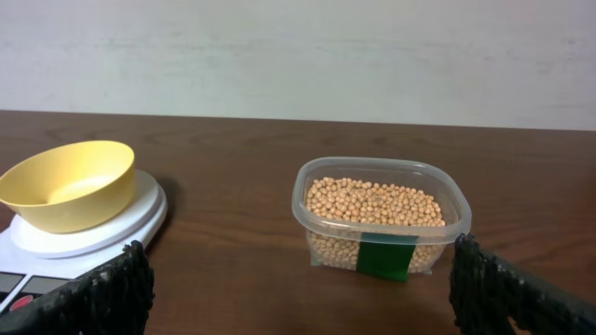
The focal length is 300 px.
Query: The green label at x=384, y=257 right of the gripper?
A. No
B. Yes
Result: B
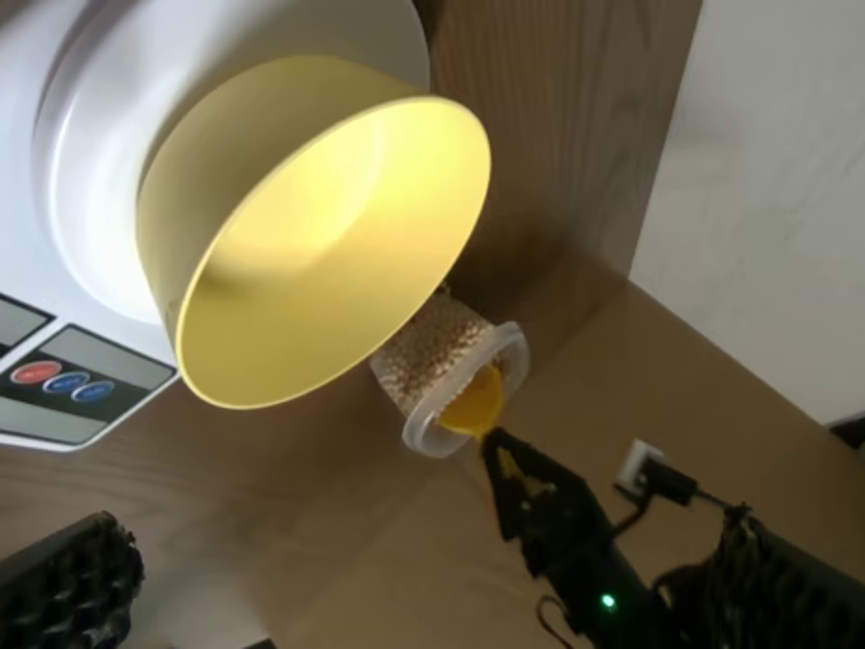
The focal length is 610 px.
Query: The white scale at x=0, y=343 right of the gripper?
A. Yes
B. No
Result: B
